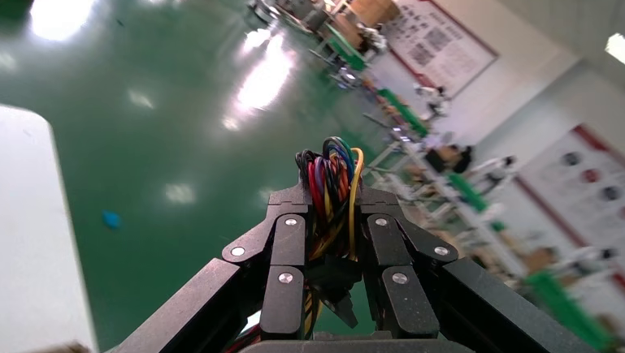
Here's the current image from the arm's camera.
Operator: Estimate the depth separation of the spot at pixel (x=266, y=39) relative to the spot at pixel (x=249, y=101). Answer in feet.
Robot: 5 ft.
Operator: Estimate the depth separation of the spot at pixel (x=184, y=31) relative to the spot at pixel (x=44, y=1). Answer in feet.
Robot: 3 ft.
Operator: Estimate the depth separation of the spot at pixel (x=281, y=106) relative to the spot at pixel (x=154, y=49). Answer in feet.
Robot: 3 ft.
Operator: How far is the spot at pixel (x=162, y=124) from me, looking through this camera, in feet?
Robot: 7 ft.
